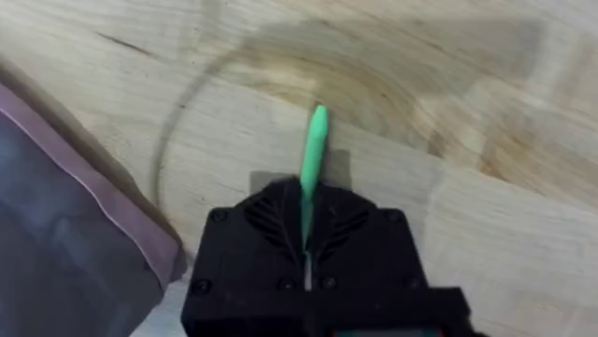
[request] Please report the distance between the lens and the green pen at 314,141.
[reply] 19.6 cm
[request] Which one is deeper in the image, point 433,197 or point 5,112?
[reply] point 433,197
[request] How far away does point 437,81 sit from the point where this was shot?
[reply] 19.4 cm
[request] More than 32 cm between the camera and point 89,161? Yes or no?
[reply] no
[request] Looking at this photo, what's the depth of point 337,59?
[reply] 19.1 cm
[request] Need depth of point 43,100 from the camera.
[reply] 19.6 cm
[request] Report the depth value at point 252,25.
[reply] 18.6 cm
